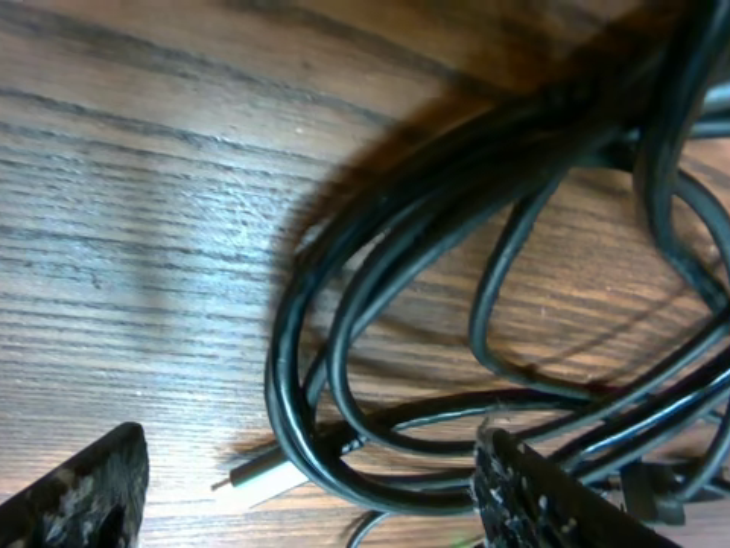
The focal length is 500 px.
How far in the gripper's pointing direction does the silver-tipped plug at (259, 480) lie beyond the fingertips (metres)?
0.027 metres
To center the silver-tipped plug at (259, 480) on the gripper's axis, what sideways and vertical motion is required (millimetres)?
Left by 15 millimetres, then down by 39 millimetres
